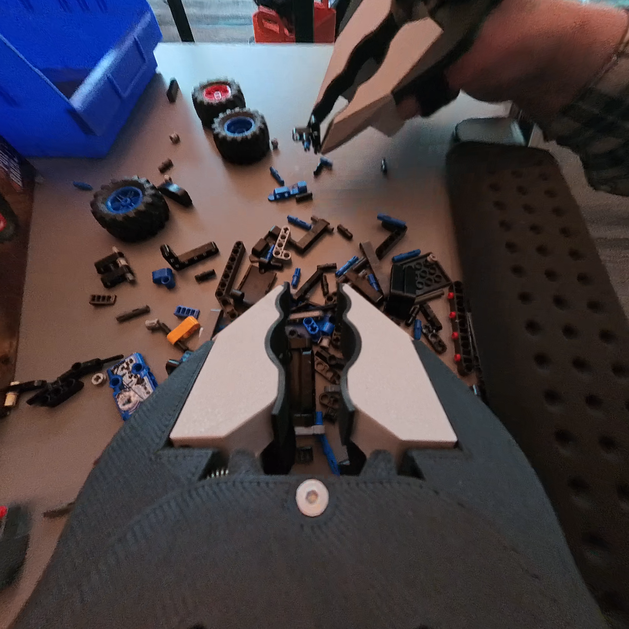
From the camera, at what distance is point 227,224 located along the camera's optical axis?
242 millimetres

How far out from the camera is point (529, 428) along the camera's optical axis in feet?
0.48

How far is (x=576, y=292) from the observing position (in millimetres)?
181

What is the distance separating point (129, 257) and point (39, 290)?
0.07 m

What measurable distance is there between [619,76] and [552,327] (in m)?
0.18

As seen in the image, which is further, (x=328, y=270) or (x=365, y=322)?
(x=328, y=270)

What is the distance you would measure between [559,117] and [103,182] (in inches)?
16.47

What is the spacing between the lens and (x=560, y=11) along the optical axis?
175 millimetres

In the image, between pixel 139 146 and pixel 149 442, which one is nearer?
pixel 149 442

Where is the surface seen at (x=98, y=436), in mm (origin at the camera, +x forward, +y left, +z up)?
(170, 139, -79)

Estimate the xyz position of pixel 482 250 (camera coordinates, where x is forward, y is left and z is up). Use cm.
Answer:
(19.9, -12.7, 4.9)

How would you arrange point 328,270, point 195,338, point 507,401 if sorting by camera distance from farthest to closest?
point 328,270, point 195,338, point 507,401

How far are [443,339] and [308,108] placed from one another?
30.5cm

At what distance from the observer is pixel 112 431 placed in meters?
0.17

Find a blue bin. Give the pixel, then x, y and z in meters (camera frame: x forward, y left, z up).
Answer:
[68, 68], at (0.360, 0.336, 0.336)

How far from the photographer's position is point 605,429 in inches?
5.67

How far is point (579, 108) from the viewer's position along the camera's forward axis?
0.667 feet

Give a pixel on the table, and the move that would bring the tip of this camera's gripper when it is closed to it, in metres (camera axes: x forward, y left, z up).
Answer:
(85, 459), offset (0.013, 0.143, -0.106)

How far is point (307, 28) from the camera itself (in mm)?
1132
